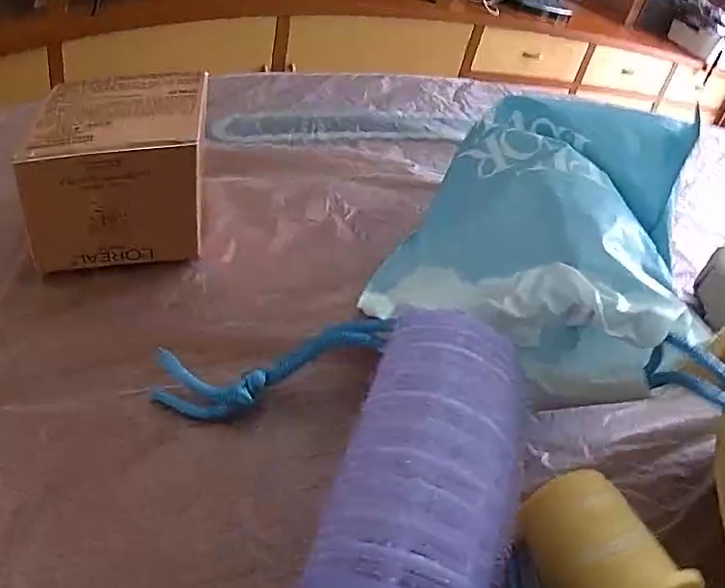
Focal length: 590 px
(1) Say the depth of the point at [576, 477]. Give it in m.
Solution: That's 0.119 m.
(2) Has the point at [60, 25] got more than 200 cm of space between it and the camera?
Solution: No.
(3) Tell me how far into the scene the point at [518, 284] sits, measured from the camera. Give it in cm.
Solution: 12.9 cm from the camera.
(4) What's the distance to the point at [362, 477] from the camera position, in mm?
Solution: 99 mm or so.
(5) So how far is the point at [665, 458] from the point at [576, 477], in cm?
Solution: Approximately 5.5 cm.
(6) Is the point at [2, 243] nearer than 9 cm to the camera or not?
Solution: No.
